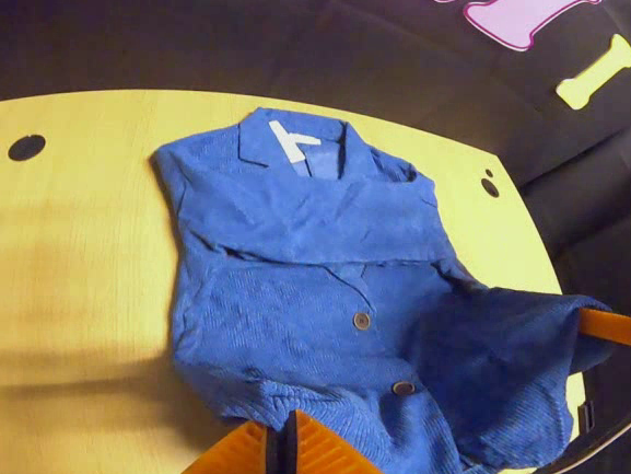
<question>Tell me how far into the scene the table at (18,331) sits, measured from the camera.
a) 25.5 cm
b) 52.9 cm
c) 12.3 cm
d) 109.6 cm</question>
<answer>a</answer>
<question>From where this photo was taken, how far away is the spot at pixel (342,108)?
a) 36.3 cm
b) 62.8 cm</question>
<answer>b</answer>
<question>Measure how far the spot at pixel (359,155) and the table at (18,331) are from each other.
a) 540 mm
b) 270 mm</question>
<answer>a</answer>
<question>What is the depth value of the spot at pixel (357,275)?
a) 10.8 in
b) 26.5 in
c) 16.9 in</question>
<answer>c</answer>
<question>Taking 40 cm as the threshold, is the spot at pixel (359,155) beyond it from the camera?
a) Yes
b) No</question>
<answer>a</answer>
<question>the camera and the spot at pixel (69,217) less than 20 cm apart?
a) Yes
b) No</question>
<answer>b</answer>
